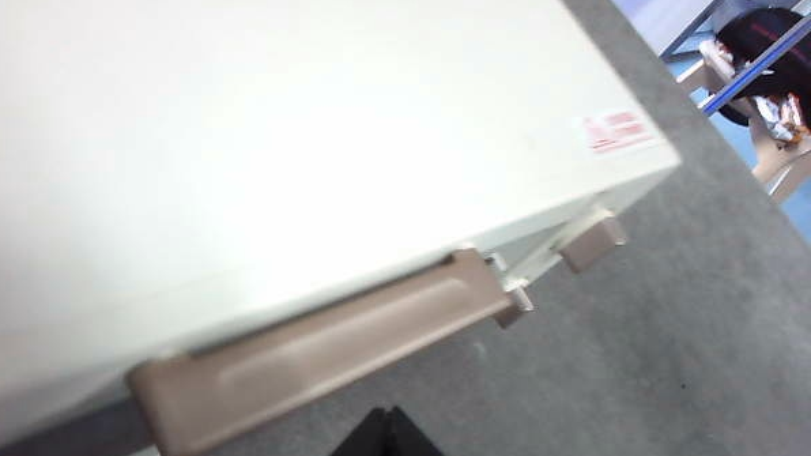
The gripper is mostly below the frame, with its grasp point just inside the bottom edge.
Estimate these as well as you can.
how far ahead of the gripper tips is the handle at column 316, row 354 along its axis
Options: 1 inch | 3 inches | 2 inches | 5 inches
2 inches
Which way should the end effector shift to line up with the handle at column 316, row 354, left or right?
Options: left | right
left
